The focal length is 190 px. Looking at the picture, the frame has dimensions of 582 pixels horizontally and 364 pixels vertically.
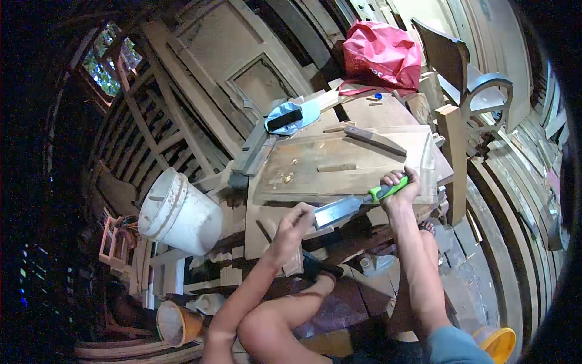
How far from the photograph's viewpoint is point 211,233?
69.2cm

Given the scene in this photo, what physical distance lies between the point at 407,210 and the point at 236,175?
694 millimetres

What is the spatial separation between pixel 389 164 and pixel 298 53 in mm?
986

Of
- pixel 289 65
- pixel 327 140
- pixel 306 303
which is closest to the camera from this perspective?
pixel 306 303

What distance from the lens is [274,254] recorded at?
12.91 inches

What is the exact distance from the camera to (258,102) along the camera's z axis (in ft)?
3.259

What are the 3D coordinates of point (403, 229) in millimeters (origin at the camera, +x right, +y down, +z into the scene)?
(220, 84, 303)

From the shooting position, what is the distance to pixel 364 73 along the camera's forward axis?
656 mm

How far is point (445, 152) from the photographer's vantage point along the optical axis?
0.606 m

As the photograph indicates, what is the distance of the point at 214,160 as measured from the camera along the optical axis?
3.880 feet

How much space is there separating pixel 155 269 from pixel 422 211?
1.545 m

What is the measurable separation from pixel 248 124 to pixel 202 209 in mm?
548

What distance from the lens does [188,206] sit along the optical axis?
1.941 feet

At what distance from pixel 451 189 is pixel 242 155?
3.291ft

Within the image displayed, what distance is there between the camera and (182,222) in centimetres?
56.0

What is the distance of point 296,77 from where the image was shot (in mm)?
896

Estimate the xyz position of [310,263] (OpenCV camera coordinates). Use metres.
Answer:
(0.079, 0.276, 0.625)

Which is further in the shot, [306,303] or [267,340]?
[306,303]

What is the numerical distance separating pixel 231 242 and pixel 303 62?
112.7 centimetres

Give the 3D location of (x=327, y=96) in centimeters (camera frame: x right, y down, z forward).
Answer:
(17.8, -40.5, 76.5)

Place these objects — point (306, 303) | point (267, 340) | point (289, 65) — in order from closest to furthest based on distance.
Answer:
point (267, 340) → point (306, 303) → point (289, 65)
